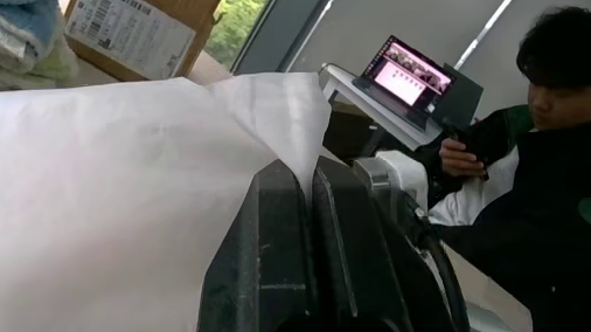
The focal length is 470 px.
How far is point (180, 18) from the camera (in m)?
0.478
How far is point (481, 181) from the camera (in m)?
0.929
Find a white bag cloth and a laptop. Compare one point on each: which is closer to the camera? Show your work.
White bag cloth: pixel (57, 220), depth ≈ 9.3 cm
Laptop: pixel (402, 80), depth ≈ 110.2 cm
Compare the depths: 9.3 < 110.2
Answer: white bag cloth
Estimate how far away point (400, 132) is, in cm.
100.8
